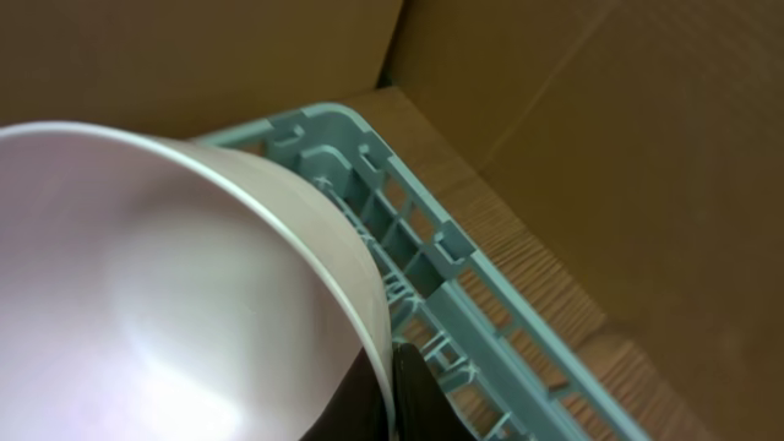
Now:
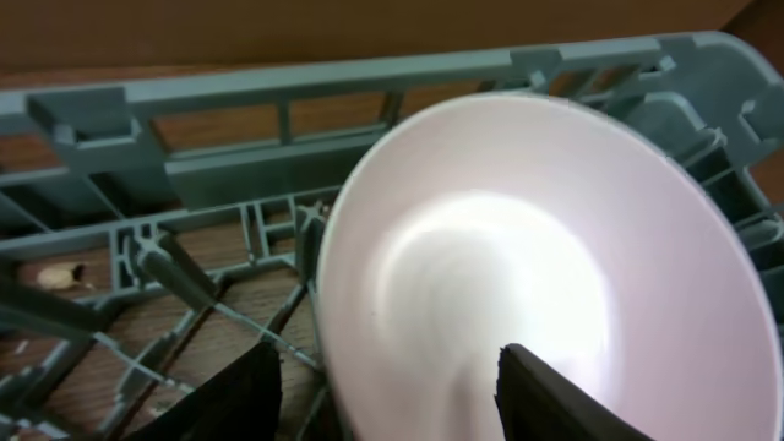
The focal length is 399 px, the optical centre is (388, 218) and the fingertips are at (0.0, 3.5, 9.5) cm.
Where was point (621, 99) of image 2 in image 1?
[285, 159]
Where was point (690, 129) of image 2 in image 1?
[346, 168]
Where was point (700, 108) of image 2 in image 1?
[344, 153]
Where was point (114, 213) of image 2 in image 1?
out of view
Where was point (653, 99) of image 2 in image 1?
[312, 153]
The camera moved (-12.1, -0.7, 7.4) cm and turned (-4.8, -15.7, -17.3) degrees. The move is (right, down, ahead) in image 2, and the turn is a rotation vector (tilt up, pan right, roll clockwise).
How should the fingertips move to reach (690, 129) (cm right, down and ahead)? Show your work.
Same point in image 1: (346, 168)
Lens distortion: small
With the camera's turn undone = (346, 168) rotated by (4.8, 15.7, 17.3) degrees = (477, 139)
Shift in x = 477 − 690 = -213 px
Pixels from centre = 477 − 388 = 89 px
Depth = (focal length × move right − pixels from centre × move ahead) ÷ shift = (399 × (-12.1) − 89 × 7.4) ÷ (-213) = (-4827.9 − 658.6) ÷ (-213) = -5486.5 ÷ (-213) = 25.8 cm
Right of the camera ≈ 19.8 cm
Down from the camera ≈ -5.9 cm
Offset = (right, down, depth) − fingertips = (19.8, -5.9, 25.8) − (0.0, 3.5, 9.5) = (19.8, -9.4, 16.3) cm
If I closed now, would that point be between the fingertips? no
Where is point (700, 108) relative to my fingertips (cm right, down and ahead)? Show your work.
Same point in image 1: (344, 153)
Lens distortion: small
With the camera's turn undone = (344, 153) rotated by (4.8, 15.7, 17.3) degrees = (480, 123)
Shift in x = 480 − 700 = -220 px
Pixels from centre = 480 − 388 = 92 px
Depth = (focal length × move right − pixels from centre × move ahead) ÷ shift = (399 × (-12.1) − 92 × 7.4) ÷ (-220) = (-4827.9 − 680.8) ÷ (-220) = -5508.7 ÷ (-220) = 25.0 cm
Right of the camera ≈ 19.8 cm
Down from the camera ≈ -7.0 cm
Offset = (right, down, depth) − fingertips = (19.8, -7.0, 25.0) − (0.0, 3.5, 9.5) = (19.8, -10.5, 15.5) cm
If I closed now, would that point be between the fingertips? no
